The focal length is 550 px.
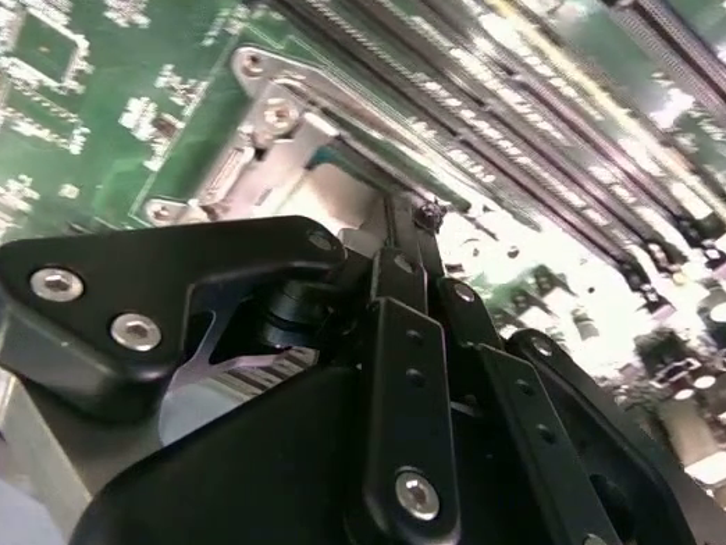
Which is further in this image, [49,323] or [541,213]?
[541,213]

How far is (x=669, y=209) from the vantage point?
0.516 feet

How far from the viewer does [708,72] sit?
128mm

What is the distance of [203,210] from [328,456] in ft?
0.350

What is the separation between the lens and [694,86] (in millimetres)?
133

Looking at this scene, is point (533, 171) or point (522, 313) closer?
point (533, 171)

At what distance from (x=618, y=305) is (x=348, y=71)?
11.8cm

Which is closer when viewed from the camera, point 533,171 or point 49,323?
point 49,323

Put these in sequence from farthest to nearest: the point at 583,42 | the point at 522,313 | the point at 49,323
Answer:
the point at 522,313, the point at 583,42, the point at 49,323

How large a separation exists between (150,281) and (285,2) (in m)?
0.081

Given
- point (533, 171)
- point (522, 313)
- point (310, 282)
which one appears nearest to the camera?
point (310, 282)

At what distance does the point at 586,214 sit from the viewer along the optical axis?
16.1 centimetres

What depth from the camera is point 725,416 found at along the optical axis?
19.3 centimetres

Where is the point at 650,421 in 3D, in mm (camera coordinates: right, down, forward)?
(108, 56, 208)

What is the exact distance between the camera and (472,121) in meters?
0.144

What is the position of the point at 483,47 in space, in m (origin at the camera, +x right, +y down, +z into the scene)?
(0.029, -0.055, 0.132)

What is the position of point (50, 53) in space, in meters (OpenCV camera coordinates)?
(-0.081, -0.057, 0.140)

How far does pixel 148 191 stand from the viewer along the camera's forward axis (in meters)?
0.164

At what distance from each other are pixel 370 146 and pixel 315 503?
103mm

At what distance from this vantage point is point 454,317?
0.114 meters

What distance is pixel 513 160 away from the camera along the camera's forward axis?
151mm

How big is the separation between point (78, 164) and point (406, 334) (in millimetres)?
120

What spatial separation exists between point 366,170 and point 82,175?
85 millimetres
